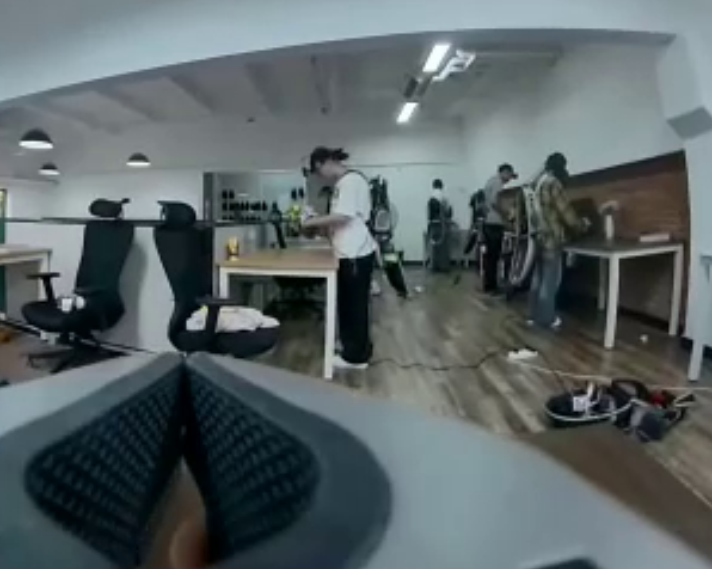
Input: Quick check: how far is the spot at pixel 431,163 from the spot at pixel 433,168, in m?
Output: roughly 0.084m
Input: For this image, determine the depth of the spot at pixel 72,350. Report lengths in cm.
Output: roughly 202.2cm
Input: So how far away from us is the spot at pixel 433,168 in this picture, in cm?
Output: roughly 573.4cm
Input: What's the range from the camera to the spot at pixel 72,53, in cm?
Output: roughly 183.2cm
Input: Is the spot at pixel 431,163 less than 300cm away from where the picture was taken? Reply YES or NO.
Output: NO
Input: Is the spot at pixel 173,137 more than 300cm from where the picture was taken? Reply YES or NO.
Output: YES
